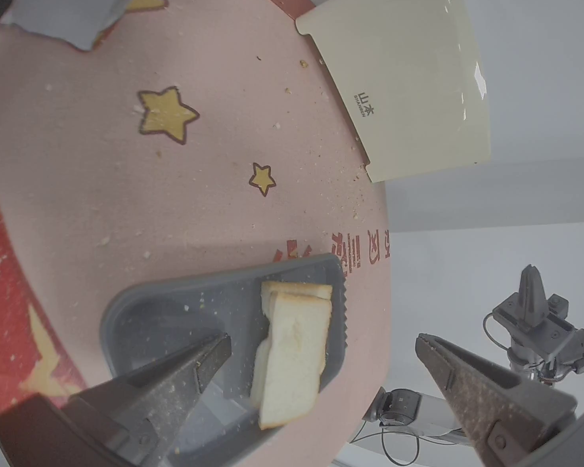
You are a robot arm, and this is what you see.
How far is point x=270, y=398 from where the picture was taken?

around 0.089 m

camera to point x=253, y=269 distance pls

around 0.107 m

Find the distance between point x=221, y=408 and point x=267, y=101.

around 0.189 m

